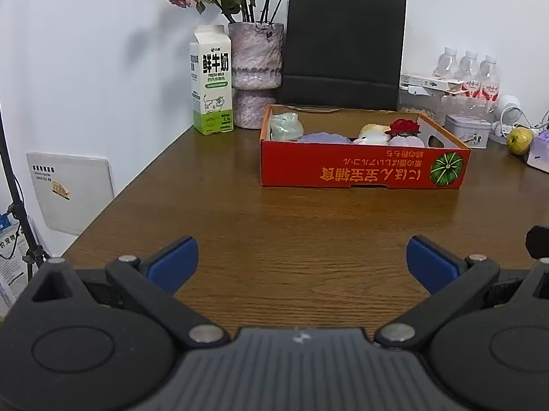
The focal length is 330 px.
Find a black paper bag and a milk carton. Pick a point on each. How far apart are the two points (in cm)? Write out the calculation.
Black paper bag: at (344, 50), depth ≈ 68.0 cm
Milk carton: at (211, 81), depth ≈ 66.1 cm
Difference across the image ≈ 29.2 cm
Depth difference = 68.0 − 66.1 = 1.9 cm
Total distance = √(difference across the image² + depth difference²) = √(29.2² + 1.9²) = 29.3 cm
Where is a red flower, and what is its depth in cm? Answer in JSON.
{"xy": [403, 128], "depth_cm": 52.9}
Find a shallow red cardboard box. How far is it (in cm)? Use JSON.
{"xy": [363, 168], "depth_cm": 48.0}
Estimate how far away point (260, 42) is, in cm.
66.7
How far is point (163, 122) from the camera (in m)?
0.871
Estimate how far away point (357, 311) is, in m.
0.266
